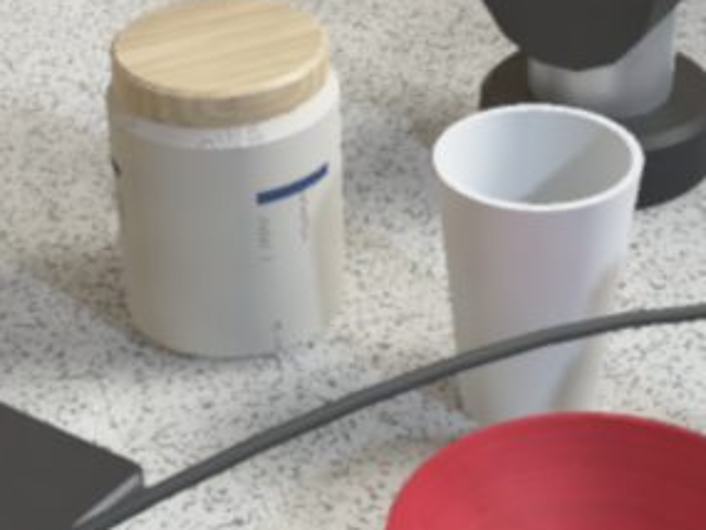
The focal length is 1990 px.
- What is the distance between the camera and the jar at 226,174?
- 70.4 cm
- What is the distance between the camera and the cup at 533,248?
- 65.8 cm
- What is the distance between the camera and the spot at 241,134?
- 70.0 cm
